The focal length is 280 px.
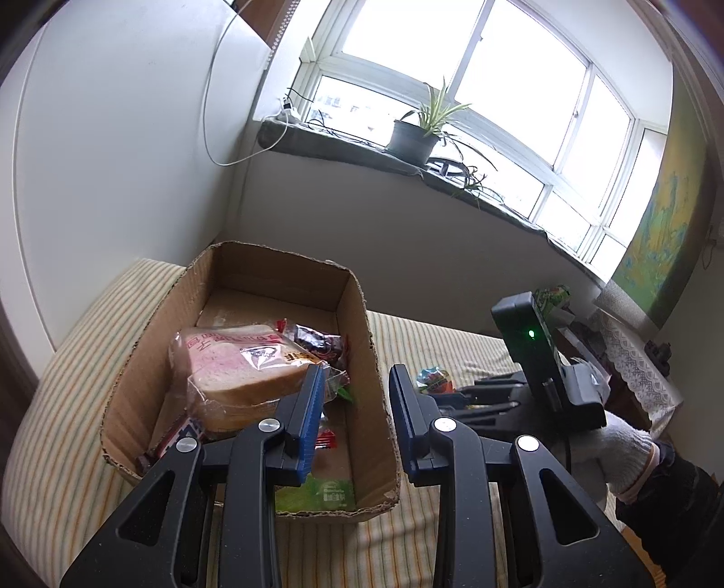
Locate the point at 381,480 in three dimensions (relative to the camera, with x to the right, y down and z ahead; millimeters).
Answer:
(15, 110, 144)

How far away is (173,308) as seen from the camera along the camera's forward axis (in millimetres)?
192

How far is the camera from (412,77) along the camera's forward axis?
1.08m

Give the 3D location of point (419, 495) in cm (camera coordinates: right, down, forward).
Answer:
(5.1, 15.9, 18.2)

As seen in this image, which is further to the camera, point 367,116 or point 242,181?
point 367,116

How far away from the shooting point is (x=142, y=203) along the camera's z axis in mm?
268

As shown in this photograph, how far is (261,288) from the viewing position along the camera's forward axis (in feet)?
1.03

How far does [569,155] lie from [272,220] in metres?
1.91

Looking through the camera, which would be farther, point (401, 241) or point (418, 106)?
point (418, 106)

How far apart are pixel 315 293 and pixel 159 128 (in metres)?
0.30

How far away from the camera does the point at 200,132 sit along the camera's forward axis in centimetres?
35.0

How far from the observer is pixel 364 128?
122.4 cm

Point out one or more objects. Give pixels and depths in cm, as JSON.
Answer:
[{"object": "bagged bread loaf", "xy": [247, 376], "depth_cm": 14.4}]

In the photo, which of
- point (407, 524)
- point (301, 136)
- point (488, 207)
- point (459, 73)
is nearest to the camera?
point (407, 524)

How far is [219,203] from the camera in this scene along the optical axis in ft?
1.97

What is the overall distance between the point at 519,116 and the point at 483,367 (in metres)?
1.66

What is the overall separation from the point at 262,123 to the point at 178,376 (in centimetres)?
63.4

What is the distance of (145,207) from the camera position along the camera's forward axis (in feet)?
0.91
